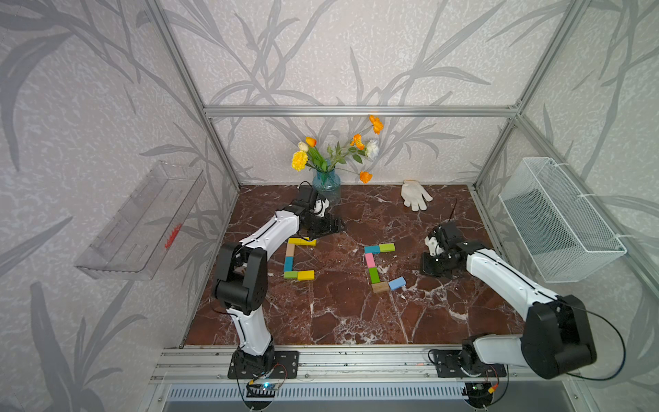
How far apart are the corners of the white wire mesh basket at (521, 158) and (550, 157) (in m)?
0.10
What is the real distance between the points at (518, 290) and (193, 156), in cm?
106.6
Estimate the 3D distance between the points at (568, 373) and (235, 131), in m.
1.20
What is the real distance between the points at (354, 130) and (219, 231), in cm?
73.5
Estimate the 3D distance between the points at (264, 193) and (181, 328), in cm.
61.2
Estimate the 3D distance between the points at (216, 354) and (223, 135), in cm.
81.2
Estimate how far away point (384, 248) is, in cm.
100.3
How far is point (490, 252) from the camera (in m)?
0.59
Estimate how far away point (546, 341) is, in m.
0.42
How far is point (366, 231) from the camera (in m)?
1.06
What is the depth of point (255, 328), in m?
0.58
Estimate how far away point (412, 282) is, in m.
0.92
